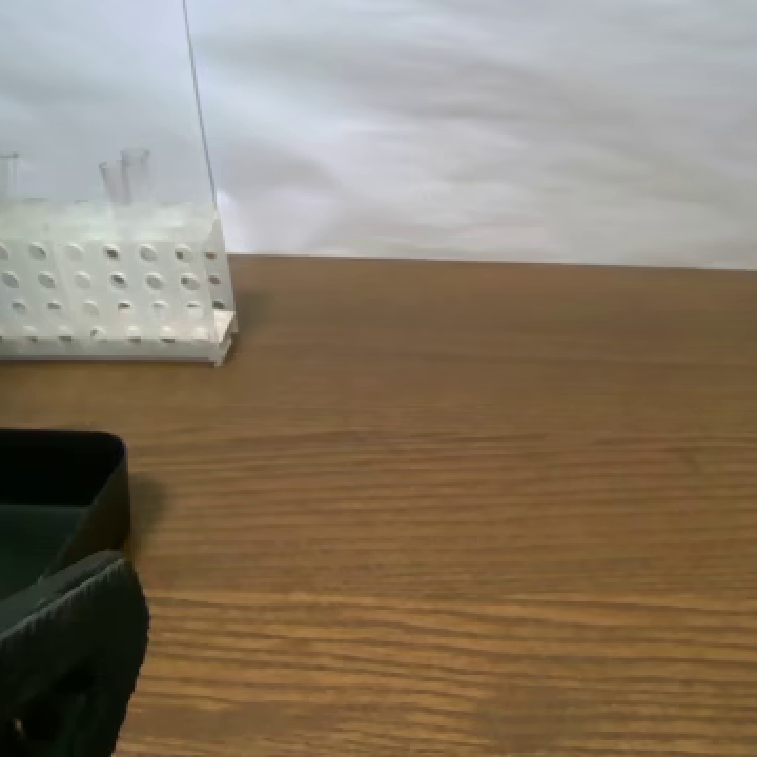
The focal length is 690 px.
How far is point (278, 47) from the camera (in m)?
0.54
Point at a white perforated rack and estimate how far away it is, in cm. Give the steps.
Position in the image: (78, 280)
Edge pixels: (67, 359), (68, 205)
Size in pixels = √((68 - 67)² + (359 - 205)²) = 154 px
Real size ≈ 10.0 cm
Distance from the camera = focal length × real size / size in pixels = 690 × 10.0 / 154 = 44.8 cm
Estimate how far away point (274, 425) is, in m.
0.41
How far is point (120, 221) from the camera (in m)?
0.43
